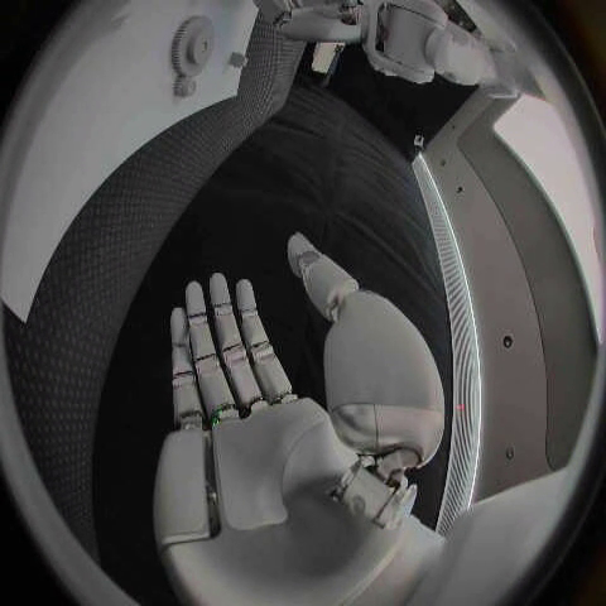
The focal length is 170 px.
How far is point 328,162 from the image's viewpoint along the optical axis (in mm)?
907

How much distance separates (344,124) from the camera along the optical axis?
119.4cm

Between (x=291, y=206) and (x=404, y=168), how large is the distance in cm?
154.8

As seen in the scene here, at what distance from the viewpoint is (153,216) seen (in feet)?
0.574

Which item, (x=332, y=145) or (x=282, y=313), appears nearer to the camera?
(x=282, y=313)

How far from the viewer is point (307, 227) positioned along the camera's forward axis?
70.5cm

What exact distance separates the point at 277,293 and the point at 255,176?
48.3cm

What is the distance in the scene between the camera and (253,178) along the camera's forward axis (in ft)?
2.277

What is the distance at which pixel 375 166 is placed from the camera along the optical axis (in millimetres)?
1111

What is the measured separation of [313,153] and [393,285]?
77.4cm

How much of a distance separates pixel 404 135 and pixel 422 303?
1899mm

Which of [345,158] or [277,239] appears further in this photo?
[345,158]

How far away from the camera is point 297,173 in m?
0.790

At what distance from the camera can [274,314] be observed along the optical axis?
55.5cm

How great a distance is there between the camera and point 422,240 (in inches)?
41.09

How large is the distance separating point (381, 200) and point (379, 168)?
364 millimetres

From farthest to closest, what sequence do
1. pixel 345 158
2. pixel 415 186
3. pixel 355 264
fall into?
1. pixel 415 186
2. pixel 345 158
3. pixel 355 264

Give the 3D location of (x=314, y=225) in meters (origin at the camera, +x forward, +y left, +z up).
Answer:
(0.723, -0.076, 0.272)

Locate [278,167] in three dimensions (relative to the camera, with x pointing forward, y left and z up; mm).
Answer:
(763, 99, 551)

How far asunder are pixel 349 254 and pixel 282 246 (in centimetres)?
30.8

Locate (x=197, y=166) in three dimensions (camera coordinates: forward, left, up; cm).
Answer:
(23.1, 17.5, 19.0)

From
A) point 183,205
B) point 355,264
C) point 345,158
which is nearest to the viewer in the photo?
point 183,205
